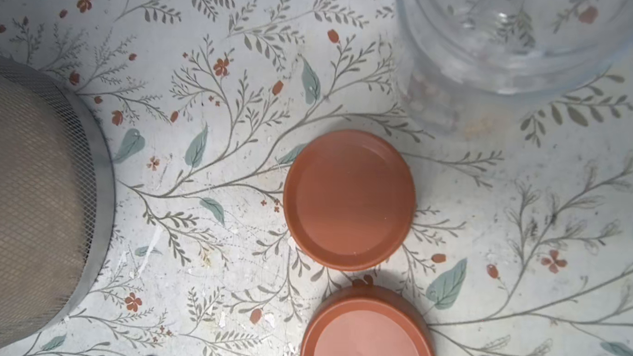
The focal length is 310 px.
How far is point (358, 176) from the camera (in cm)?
19.2
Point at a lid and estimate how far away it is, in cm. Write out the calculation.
Location: (349, 190)
Endpoints: (285, 184), (412, 216)
Apparent span = √((412 − 285)² + (216 − 184)²) = 131 px
Physical span ≈ 8.0 cm
Distance from the camera = focal length × physical span / apparent span = 310 × 8.0 / 131 = 18.9 cm
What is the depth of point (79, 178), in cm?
22.3
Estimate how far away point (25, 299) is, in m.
0.20
